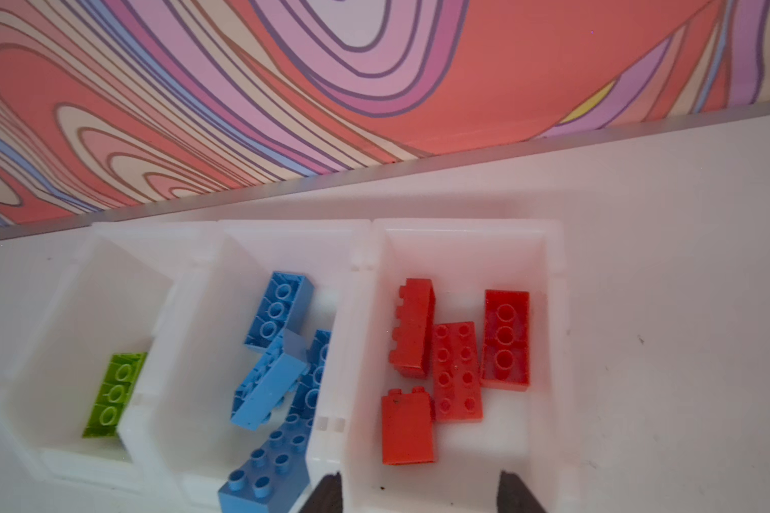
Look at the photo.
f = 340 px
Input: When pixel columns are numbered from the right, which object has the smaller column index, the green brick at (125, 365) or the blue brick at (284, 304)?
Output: the blue brick
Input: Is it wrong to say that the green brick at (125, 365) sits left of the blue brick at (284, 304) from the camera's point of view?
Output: no
